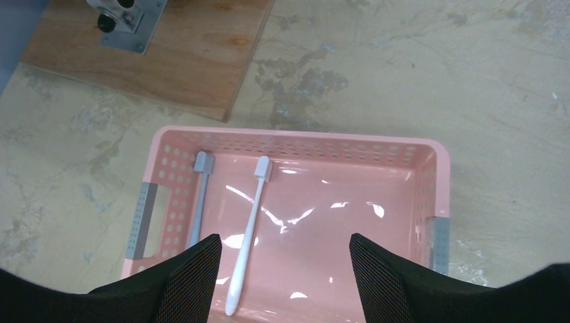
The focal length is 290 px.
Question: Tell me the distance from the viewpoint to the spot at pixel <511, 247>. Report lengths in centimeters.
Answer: 28.6

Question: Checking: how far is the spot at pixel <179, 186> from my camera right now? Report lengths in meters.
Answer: 0.350

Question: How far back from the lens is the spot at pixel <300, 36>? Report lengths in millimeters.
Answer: 399

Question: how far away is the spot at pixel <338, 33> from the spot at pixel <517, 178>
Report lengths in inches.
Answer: 10.6

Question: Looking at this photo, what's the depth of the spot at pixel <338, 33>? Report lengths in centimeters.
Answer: 38.5

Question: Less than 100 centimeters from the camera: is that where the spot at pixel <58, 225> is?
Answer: Yep

